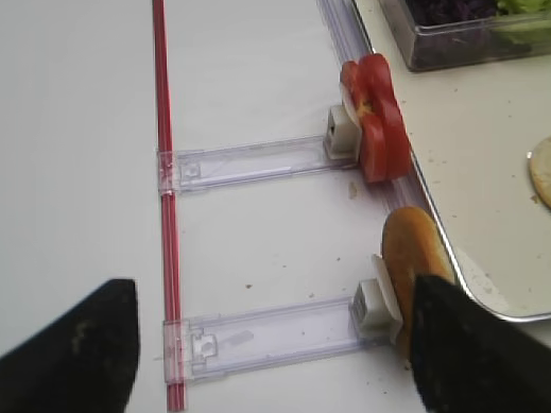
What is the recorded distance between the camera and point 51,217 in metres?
0.385

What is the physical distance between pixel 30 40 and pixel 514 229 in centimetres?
45.1

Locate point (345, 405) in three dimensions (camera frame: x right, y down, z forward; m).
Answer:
(0.041, 0.117, 0.312)

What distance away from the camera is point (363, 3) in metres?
0.502

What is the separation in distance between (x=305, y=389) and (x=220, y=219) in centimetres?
13.2

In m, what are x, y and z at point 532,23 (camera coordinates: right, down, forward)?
(0.211, -0.150, 0.429)

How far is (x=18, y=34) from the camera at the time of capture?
1.623ft

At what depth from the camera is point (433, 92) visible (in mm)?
439

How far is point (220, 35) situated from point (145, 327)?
0.930 feet

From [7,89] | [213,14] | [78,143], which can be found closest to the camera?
[78,143]

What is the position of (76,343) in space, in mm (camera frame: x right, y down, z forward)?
(-33, 23, 89)

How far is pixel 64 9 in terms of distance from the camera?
20.21 inches

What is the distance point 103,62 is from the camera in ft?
1.549

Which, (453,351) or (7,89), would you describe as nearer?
(453,351)

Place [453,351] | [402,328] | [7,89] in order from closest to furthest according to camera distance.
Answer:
[453,351] → [402,328] → [7,89]

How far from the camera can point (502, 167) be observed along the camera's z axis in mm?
396

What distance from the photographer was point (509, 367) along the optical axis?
7.8 cm

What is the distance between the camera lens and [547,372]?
0.076 metres

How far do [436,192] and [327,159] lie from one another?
85 mm

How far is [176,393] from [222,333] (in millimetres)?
44

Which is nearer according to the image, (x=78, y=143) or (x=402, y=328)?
(x=402, y=328)

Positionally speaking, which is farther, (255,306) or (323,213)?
(323,213)

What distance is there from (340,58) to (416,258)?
0.835 ft
